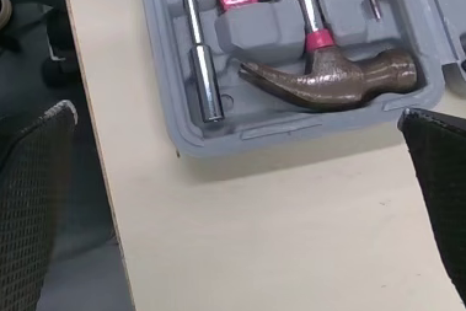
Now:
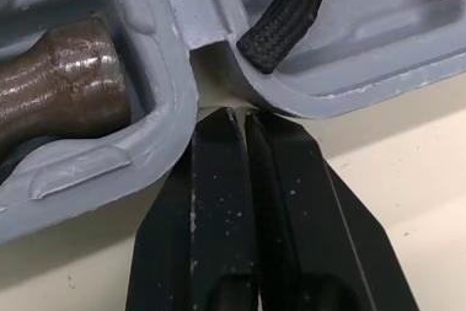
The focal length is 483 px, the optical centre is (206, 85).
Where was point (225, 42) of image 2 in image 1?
[455, 63]
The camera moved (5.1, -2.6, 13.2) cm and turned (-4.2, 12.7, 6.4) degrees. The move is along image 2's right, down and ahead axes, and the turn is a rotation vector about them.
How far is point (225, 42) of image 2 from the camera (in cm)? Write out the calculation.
In image 1: (455, 63)
Lens distortion: small
Without the rotation = (455, 63) rotated by (4.2, -12.7, -6.4) degrees = (328, 11)
Parallax in x = 328 - 225 = 103 px
Pixels from centre = 328 - 206 = 122 px
Depth = (focal length * move right - pixels from centre * move ahead) / parallax = (483 * 5.1 - 122 * 13.2) / 103 = (2463.3 - 1610.4) / 103 = 852.9 / 103 = 8.3 cm
